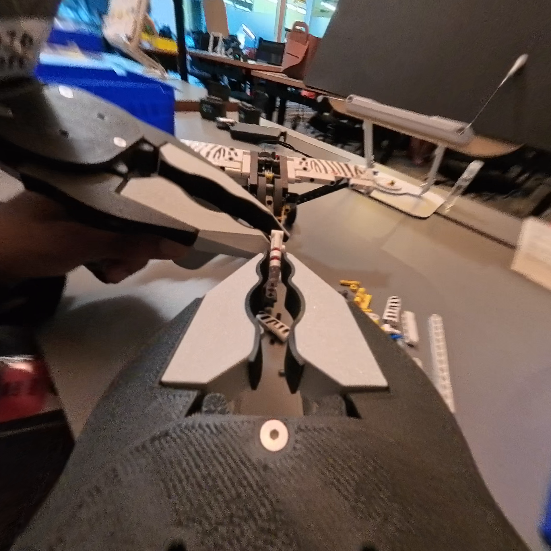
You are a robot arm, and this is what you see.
Question: Give the range difference of the surface at (240, 18) relative to the surface at (459, 412).
Answer: 480.5 centimeters.

Question: Out of the surface at (118, 133) and the surface at (518, 364), which one is the farther away?
Answer: The surface at (518, 364).

Question: the depth at the surface at (177, 234)?
Answer: 12.2 centimeters.

Question: Guess how far the surface at (114, 79) is from the lens.
Answer: 53.9 centimeters.

Question: please estimate depth for the surface at (304, 230)
Answer: 34.0 centimeters.

Question: Work out how far the surface at (304, 230) is from the surface at (118, 133).
Answer: 24.8 centimeters.

Question: How far do you reckon the surface at (177, 234) is from the surface at (114, 79)?
Answer: 68.4 centimeters.

